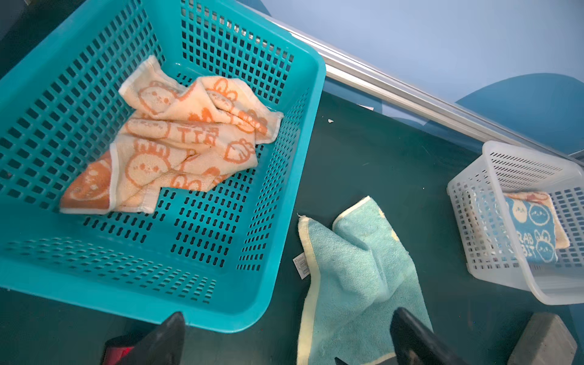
<question>What's the spatial distance between the spot at (x=474, y=178) and the spot at (x=326, y=42) (millimetres)? Number only.</question>
<answer>352</answer>
<question>distance camera the spot at (x=174, y=217)
I need it in millimetres. Number only.</question>
<answer>266</answer>
<question>From the camera, how far is the spot at (x=326, y=42) (millimetres)? Number only.</question>
<answer>347</answer>
